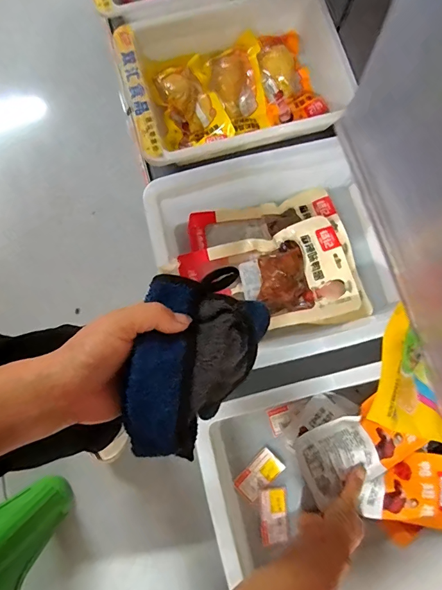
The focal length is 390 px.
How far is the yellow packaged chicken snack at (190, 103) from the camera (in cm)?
65.9
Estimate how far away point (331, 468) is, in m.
0.494
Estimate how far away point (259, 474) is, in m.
0.560
